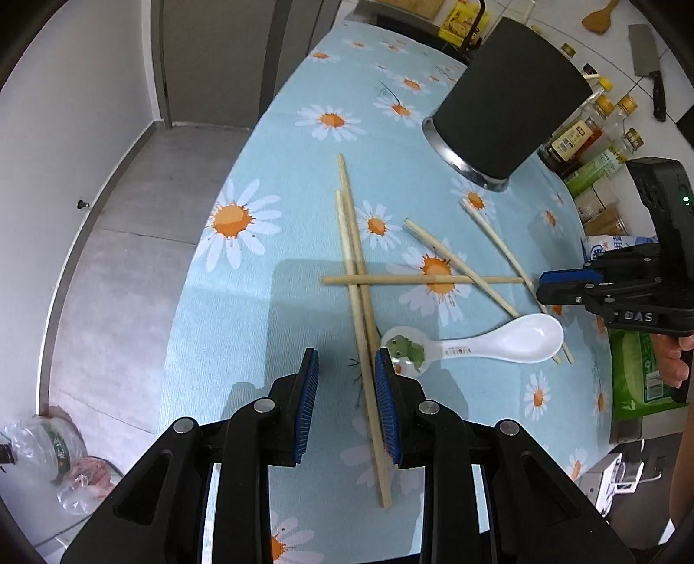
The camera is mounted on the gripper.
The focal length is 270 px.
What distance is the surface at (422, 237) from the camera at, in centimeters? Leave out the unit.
17.5
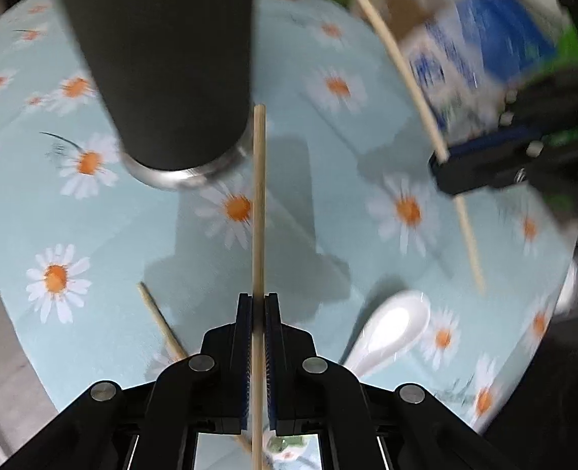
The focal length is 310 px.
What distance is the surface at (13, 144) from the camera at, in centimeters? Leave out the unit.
20.9
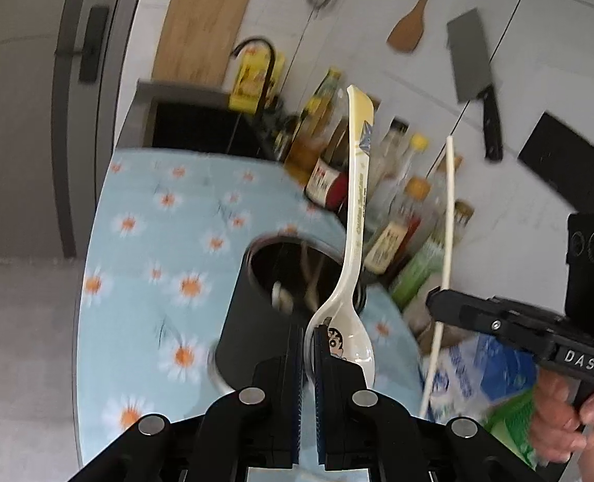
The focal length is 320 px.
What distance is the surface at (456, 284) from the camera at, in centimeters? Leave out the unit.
47.7
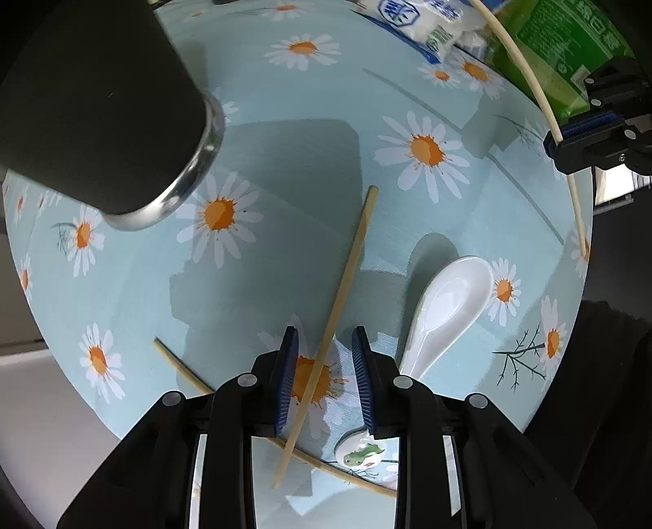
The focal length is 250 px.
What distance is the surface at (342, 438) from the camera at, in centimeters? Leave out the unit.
12.4
